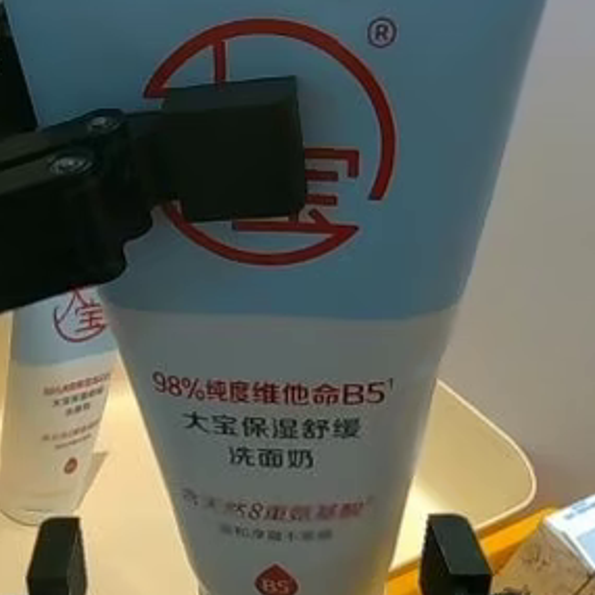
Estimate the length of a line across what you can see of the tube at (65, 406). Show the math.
True span ≈ 5.3 cm
Opposite edges: (4, 400), (104, 411)
Apparent span = sqrt((104 - 4)^2 + (411 - 400)^2) = 101 px
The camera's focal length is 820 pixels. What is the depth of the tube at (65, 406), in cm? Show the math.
Depth = focal length * true span / apparent span = 820 * 5.3 / 101 = 43.0 cm
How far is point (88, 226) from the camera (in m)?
0.124
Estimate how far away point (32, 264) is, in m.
0.114
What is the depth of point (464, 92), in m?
0.111
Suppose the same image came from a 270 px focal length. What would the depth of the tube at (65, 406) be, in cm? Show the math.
Depth = focal length * true span / apparent span = 270 * 5.3 / 101 = 14.2 cm
